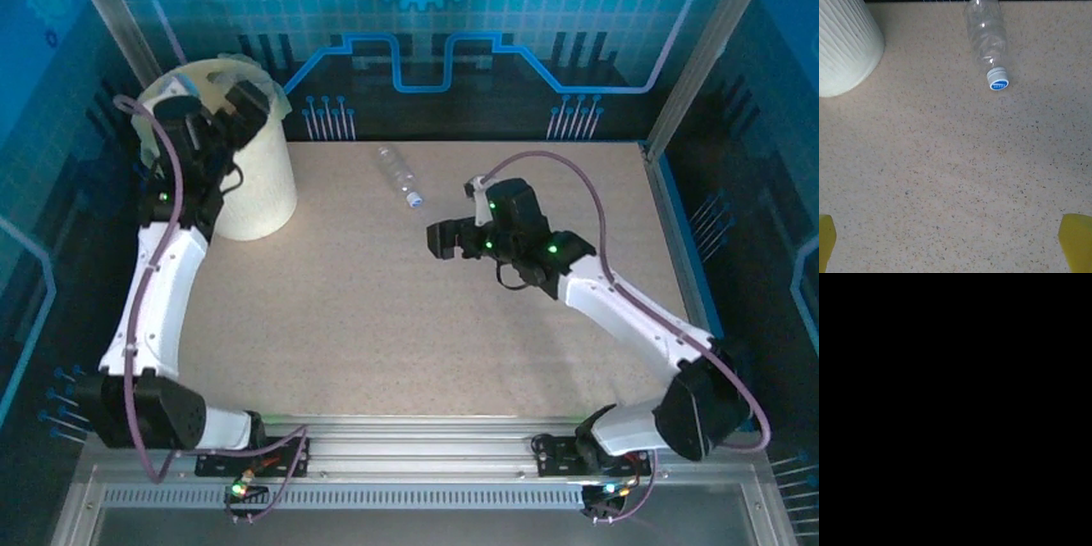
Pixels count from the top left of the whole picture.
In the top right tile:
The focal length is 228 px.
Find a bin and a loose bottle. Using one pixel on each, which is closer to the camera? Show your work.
Bin: at (820, 47), depth ~ 40.1 cm
Loose bottle: at (987, 34), depth ~ 35.1 cm
Comparison: 35.1 < 40.1
Closer: loose bottle
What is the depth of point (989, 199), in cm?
30.5
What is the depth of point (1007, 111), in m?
0.35
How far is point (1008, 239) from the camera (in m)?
0.28
